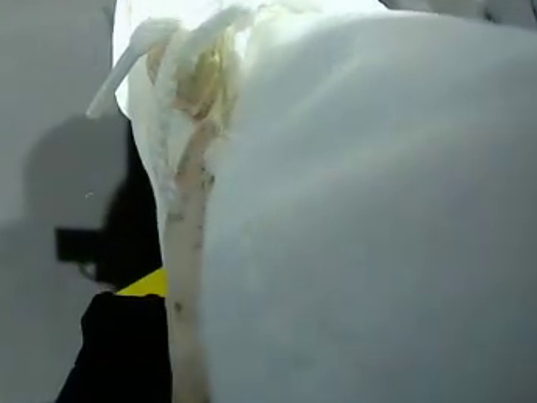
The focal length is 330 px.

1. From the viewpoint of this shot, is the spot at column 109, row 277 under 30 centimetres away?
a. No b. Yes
b.
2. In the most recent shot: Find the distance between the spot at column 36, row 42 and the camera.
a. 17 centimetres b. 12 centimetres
b.
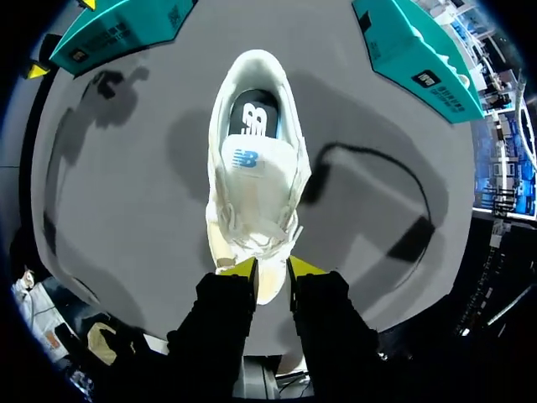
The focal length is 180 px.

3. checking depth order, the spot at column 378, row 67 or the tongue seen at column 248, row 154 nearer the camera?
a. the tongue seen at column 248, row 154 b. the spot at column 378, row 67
a.
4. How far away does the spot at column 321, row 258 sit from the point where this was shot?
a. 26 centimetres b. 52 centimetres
a.
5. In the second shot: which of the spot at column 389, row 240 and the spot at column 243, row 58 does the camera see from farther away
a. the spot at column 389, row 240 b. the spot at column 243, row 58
a.
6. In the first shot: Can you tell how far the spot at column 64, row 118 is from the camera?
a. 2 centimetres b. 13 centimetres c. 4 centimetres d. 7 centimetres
b.
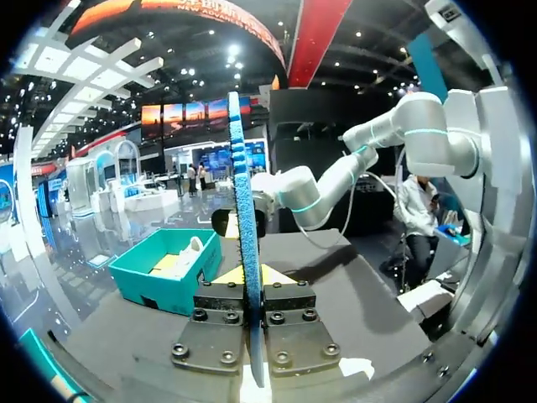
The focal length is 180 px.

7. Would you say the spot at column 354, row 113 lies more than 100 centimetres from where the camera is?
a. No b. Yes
b.
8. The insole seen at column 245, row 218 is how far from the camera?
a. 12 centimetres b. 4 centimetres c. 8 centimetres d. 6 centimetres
c.
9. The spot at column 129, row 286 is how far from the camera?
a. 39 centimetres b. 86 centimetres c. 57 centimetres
a.
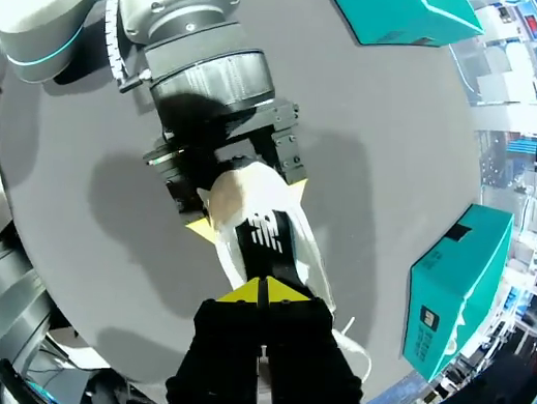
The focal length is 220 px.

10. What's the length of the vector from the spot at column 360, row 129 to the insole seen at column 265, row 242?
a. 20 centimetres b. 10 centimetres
a.
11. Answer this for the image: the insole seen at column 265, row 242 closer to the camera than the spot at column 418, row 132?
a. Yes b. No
a.
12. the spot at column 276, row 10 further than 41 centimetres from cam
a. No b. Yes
a.
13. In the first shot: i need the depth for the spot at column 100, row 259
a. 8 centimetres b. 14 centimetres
b.
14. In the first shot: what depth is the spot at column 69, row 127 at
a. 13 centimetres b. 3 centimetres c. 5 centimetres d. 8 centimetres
a.
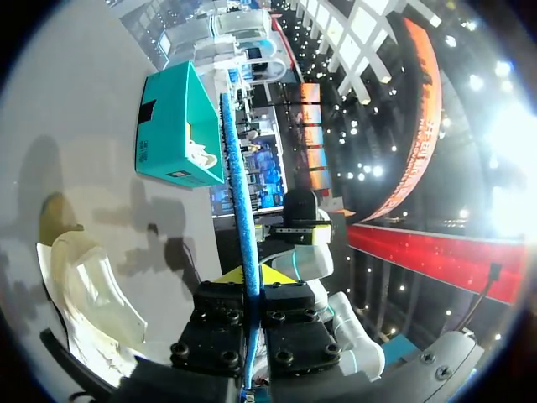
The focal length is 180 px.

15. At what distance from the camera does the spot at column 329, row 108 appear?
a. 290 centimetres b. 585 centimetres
b.
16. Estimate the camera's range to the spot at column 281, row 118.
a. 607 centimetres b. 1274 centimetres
a.
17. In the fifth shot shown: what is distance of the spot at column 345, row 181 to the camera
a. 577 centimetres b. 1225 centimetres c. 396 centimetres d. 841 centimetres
a.
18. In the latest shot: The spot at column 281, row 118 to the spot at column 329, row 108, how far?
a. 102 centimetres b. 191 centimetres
b.
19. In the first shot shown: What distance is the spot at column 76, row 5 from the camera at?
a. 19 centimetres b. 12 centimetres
b.
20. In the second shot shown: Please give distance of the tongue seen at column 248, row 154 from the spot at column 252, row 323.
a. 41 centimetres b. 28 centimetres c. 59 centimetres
b.
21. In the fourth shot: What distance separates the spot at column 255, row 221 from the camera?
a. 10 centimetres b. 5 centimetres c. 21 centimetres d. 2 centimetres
c.
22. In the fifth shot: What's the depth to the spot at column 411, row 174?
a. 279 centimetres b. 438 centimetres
a.
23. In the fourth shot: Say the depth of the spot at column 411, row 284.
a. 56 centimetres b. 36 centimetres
b.
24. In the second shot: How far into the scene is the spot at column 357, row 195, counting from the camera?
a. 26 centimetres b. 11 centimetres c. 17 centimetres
a.
